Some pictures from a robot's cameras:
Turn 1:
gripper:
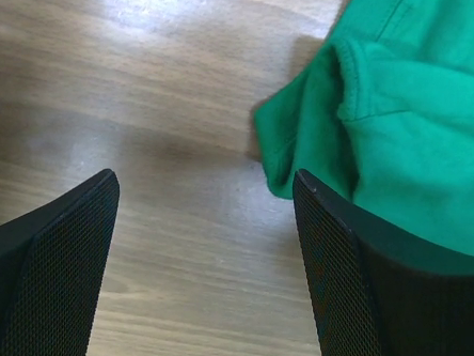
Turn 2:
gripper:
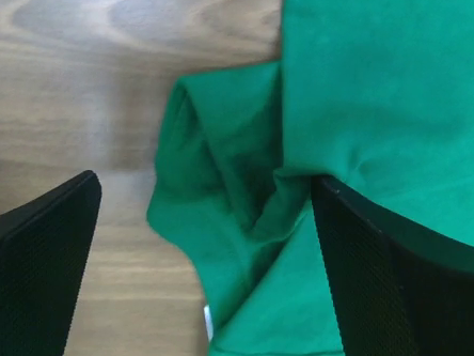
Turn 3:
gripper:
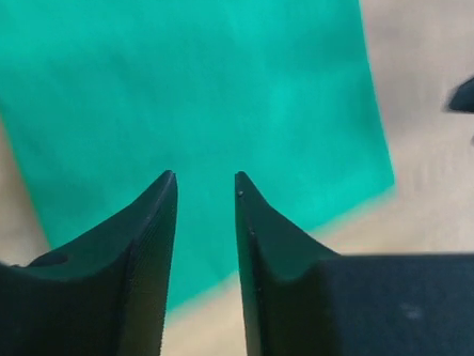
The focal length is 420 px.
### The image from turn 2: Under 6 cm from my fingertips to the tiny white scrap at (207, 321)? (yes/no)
No.

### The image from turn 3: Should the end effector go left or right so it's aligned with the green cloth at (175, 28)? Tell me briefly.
To reach the green cloth at (175, 28), the hand has to go left.

